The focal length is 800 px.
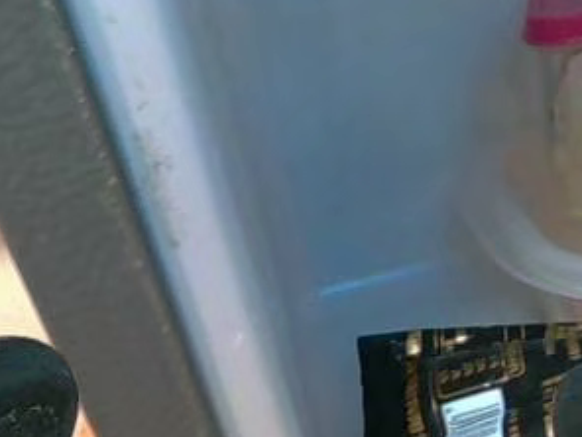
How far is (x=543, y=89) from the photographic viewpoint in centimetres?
26.2

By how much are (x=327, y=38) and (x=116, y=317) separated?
0.212 metres

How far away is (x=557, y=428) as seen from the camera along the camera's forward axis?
10.4 centimetres

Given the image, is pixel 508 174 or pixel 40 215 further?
pixel 508 174

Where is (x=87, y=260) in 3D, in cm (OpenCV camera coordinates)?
(-3.3, 0.7, 12.6)

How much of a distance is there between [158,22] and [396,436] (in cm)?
14.1

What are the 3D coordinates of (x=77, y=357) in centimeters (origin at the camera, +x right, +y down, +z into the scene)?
(-3.7, 2.4, 13.3)

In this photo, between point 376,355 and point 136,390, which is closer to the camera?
point 136,390

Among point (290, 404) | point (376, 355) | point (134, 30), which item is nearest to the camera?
point (134, 30)

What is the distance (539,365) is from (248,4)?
0.177 meters

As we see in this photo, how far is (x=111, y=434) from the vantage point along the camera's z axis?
0.461 ft

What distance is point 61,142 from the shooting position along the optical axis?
11.8 centimetres

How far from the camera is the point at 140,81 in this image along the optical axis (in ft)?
0.394

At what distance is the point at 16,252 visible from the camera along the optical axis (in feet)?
0.405

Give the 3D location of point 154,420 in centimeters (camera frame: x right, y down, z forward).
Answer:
(-2.5, 3.7, 14.1)

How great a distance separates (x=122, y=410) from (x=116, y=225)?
36 millimetres

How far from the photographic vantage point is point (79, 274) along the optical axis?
12.6 centimetres

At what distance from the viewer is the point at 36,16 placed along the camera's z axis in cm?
11.1

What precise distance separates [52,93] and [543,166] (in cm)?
19.7

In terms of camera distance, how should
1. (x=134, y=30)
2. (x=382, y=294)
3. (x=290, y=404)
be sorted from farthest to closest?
(x=382, y=294) > (x=290, y=404) > (x=134, y=30)

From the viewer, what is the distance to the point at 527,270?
0.262 m

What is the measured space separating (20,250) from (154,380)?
3.3cm

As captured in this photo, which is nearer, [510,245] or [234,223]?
[234,223]
